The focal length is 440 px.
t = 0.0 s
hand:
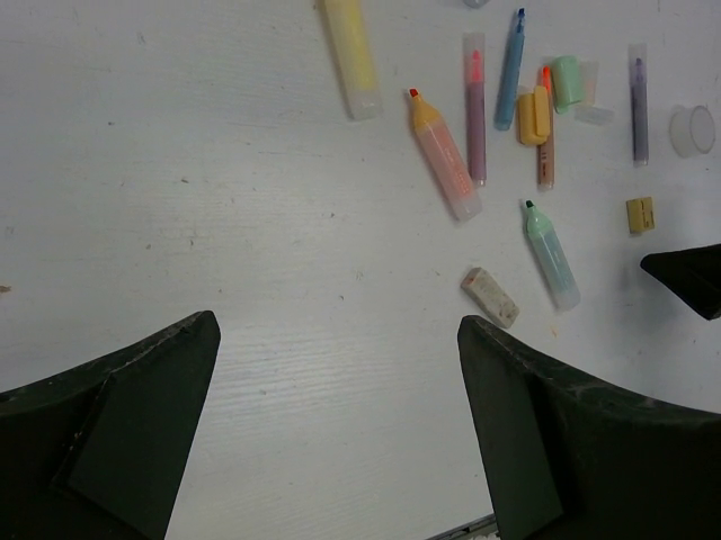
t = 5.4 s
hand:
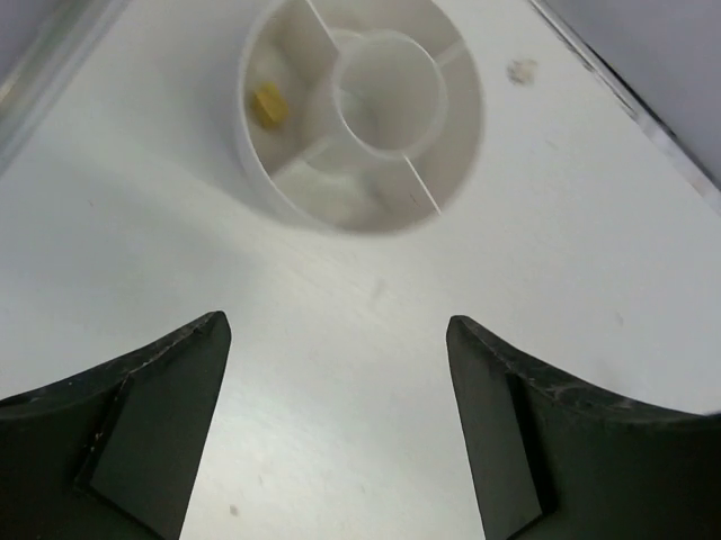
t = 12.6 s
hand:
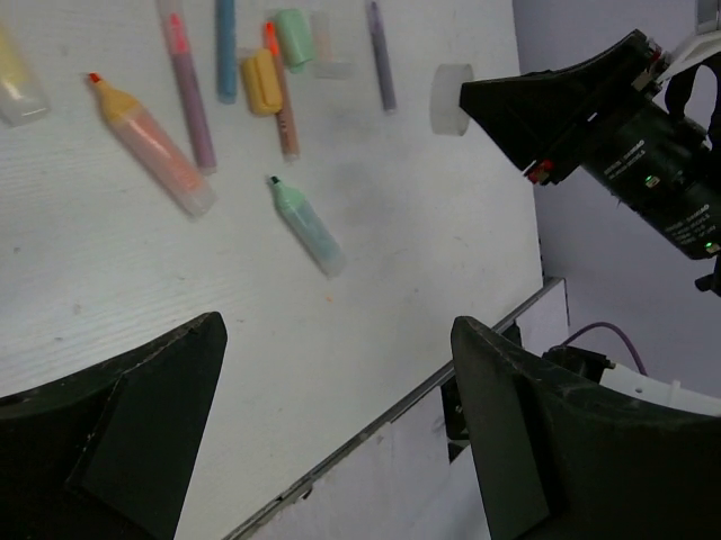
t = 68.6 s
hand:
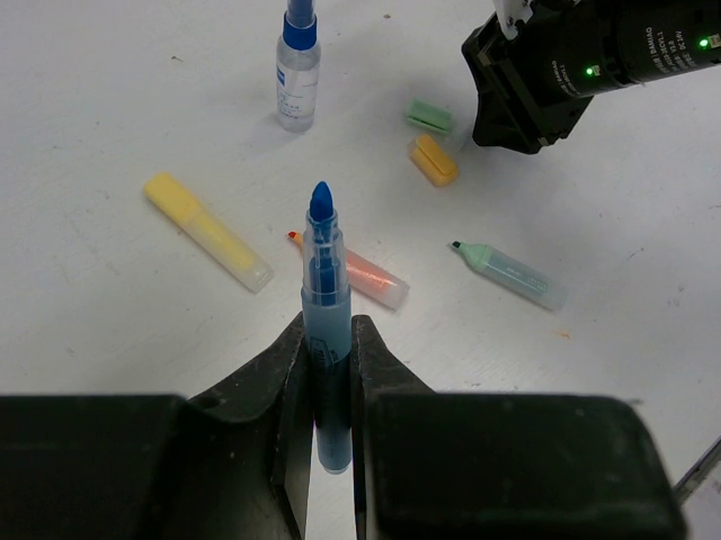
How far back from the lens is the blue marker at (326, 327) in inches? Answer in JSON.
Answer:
{"answer_in": 4.0}
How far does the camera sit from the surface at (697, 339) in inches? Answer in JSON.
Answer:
{"answer_in": 15.1}
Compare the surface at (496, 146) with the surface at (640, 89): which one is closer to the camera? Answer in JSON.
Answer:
{"answer": "surface at (496, 146)"}
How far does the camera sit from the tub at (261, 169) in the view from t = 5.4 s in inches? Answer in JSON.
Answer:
{"answer_in": 9.0}
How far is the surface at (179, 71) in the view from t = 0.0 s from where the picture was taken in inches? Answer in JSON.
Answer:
{"answer_in": 10.0}
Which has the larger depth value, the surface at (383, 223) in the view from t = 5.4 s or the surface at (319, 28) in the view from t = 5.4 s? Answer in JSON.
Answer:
{"answer": "surface at (383, 223) in the view from t = 5.4 s"}
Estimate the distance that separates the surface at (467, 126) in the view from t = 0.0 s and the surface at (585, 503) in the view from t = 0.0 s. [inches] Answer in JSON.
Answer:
{"answer_in": 12.6}
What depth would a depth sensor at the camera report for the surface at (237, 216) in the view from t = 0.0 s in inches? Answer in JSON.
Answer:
{"answer_in": 10.6}
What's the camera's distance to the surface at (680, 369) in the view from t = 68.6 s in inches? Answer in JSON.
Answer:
{"answer_in": 14.7}
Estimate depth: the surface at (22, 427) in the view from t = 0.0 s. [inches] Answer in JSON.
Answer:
{"answer_in": 2.5}
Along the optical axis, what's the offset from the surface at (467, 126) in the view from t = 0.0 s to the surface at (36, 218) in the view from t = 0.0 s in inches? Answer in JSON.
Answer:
{"answer_in": -4.8}
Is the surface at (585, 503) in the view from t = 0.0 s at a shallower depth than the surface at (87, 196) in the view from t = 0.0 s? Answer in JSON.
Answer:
{"answer": true}
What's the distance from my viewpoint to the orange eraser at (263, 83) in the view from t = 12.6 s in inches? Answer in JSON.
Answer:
{"answer_in": 12.9}
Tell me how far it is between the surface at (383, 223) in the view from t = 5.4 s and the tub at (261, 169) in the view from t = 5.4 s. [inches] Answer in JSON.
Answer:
{"answer_in": 3.9}
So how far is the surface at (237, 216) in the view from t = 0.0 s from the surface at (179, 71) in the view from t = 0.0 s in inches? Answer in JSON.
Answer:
{"answer_in": 3.5}
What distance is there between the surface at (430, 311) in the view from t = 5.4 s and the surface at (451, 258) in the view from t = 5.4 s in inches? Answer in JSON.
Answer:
{"answer_in": 1.9}
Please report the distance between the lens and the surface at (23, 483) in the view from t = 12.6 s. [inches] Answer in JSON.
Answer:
{"answer_in": 2.4}
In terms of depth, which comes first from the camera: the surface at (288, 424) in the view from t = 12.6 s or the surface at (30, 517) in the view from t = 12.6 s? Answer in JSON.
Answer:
{"answer": "surface at (30, 517) in the view from t = 12.6 s"}
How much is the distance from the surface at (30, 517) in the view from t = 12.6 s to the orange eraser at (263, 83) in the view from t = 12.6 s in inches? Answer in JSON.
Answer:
{"answer_in": 12.5}
